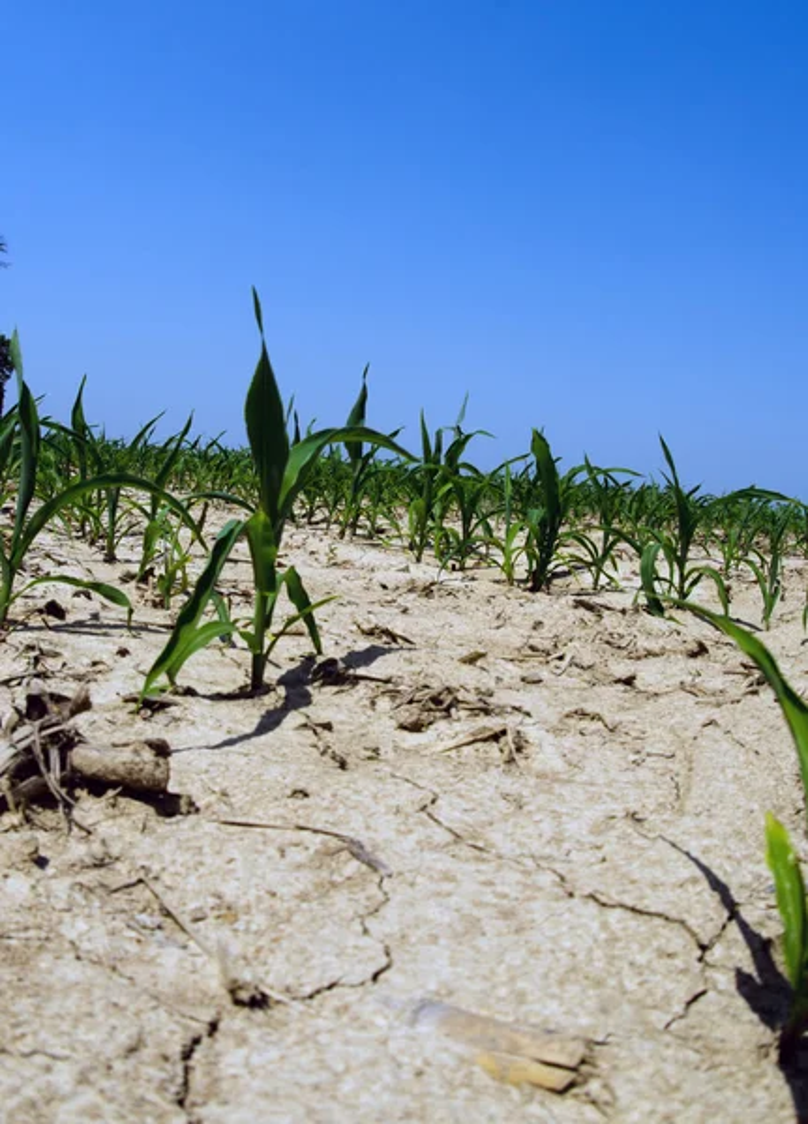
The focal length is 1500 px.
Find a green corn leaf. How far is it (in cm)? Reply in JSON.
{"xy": [267, 428], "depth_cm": 89.4}
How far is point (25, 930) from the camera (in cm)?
63.4
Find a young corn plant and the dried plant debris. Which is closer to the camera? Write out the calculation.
Young corn plant: at (257, 532), depth ≈ 87.6 cm
Dried plant debris: at (505, 1046), depth ≈ 59.5 cm
Compare the depths: 59.5 < 87.6
Closer to the camera: dried plant debris
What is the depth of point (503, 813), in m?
0.744
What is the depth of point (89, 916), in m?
0.646
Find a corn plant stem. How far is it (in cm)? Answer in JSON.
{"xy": [259, 641], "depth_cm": 87.0}
